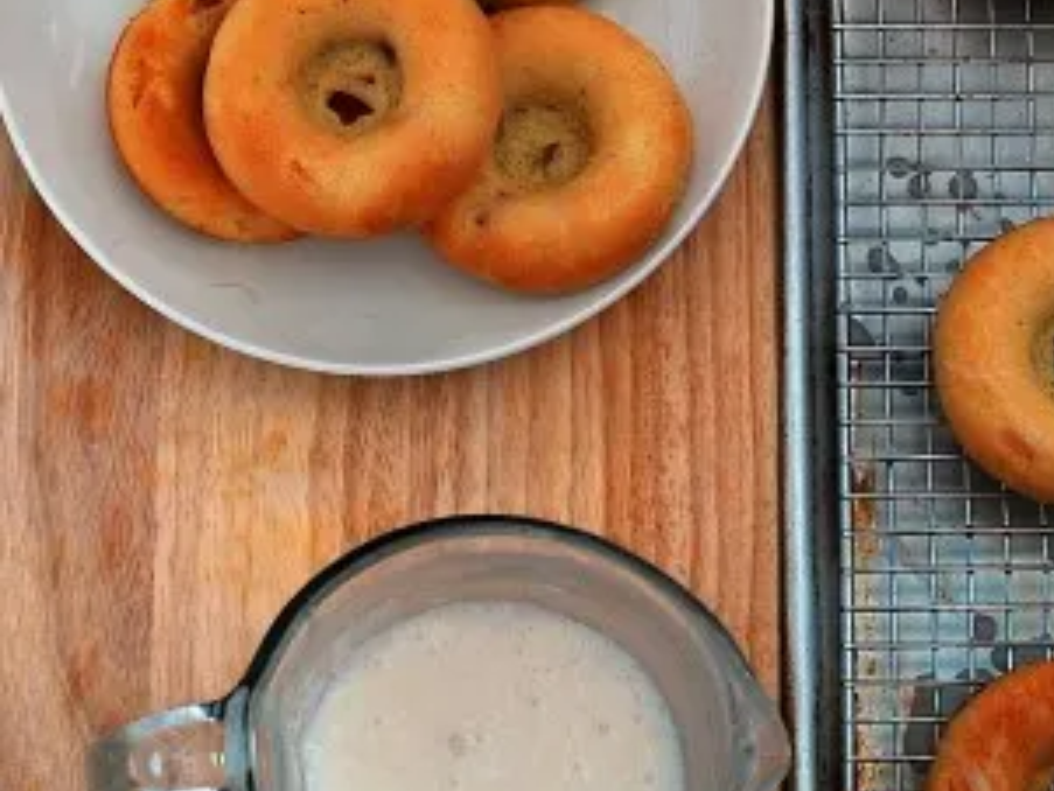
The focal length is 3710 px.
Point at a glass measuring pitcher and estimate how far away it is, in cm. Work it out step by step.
Location: (383, 596)
Endpoints: (89, 757), (768, 708)
Span in the image = sqrt((768 - 89)^2 + (757 - 708)^2) = 681 px
Real span ≈ 17.7 cm
Distance from the camera = focal length * real span / span in the image = 3710 * 17.7 / 681 = 96.4 cm
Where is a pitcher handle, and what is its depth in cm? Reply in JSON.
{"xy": [155, 768], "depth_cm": 95.5}
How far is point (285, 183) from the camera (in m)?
0.998
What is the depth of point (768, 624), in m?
1.038
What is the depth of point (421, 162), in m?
0.996
